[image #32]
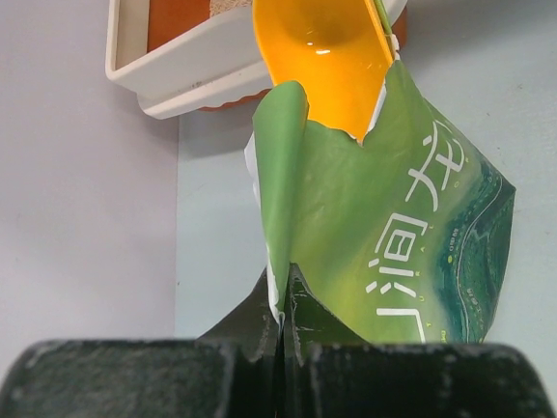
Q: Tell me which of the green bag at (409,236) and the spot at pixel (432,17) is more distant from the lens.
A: spot at pixel (432,17)
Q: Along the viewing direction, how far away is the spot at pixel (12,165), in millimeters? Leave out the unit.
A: 442
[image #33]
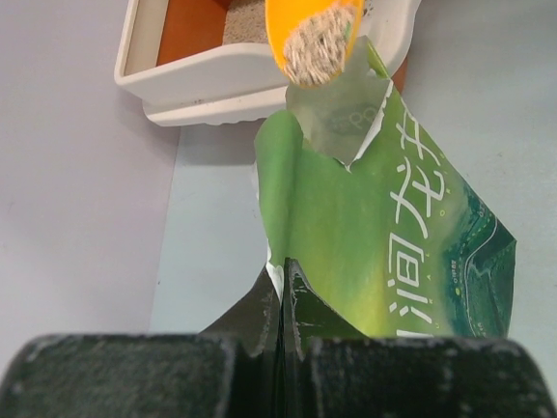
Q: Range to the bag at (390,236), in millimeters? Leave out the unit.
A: 170
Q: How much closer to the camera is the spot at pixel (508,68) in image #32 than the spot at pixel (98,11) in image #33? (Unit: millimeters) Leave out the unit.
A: 189
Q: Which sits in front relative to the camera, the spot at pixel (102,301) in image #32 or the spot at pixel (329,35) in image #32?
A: spot at pixel (329,35) in image #32
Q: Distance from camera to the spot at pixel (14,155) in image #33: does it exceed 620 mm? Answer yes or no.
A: No
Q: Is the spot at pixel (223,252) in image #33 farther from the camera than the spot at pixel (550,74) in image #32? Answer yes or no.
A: Yes
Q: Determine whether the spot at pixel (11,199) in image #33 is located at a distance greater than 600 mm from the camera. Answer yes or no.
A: No
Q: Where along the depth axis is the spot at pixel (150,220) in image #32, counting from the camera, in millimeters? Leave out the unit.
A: 584
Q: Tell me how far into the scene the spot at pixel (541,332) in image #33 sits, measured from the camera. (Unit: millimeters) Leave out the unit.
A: 314
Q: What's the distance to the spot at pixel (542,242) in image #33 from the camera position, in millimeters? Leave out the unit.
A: 323
